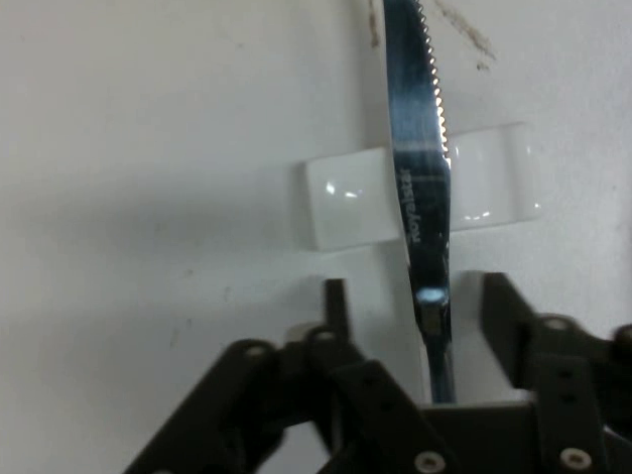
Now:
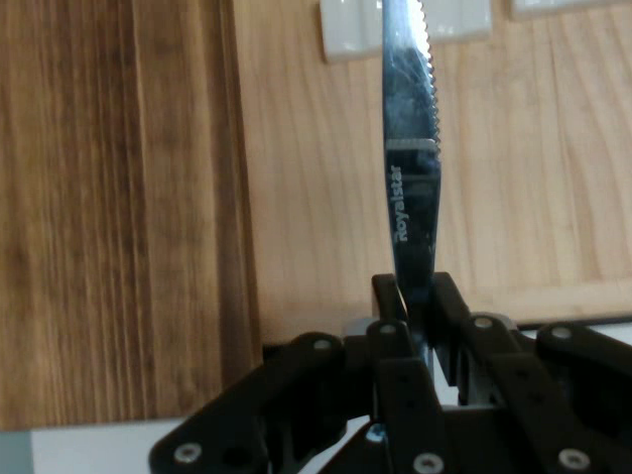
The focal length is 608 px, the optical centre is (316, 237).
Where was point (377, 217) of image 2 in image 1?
out of view
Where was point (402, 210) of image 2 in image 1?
moved
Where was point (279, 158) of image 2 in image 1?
out of view
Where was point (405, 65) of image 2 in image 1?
moved
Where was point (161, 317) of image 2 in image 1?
out of view
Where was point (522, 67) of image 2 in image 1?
out of view
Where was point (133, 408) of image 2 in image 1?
out of view
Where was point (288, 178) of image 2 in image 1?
out of view
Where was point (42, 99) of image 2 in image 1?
out of view
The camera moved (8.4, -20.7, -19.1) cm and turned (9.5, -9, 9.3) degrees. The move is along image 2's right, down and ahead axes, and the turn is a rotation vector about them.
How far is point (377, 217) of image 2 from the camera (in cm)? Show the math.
Match in image 1: out of view, so can't triangulate
Estimated depth ≈ 38.6 cm
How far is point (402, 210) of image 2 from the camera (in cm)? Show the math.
Match in image 1: it moved, so can't triangulate
Estimated depth ≈ 17.8 cm
